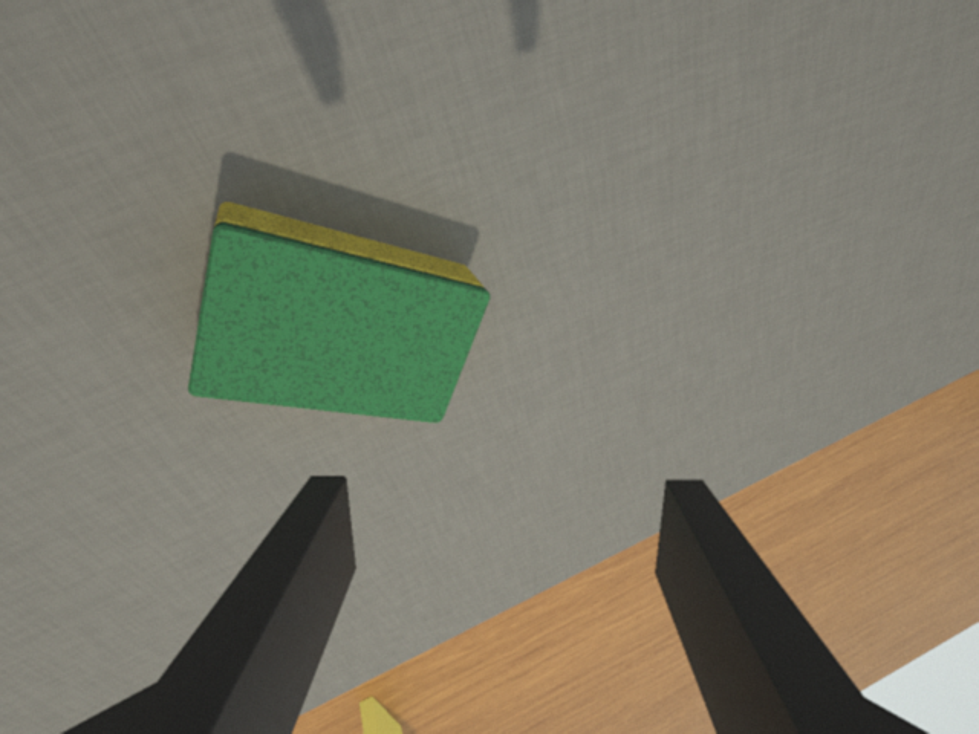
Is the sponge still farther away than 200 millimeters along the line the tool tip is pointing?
No.
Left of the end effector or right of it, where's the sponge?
Left.
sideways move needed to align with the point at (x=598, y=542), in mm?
Right 68 millimeters.
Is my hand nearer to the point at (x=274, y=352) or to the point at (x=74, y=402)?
The point at (x=274, y=352).
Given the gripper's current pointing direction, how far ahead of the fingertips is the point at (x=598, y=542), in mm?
231 millimeters.
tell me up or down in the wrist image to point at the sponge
Up.
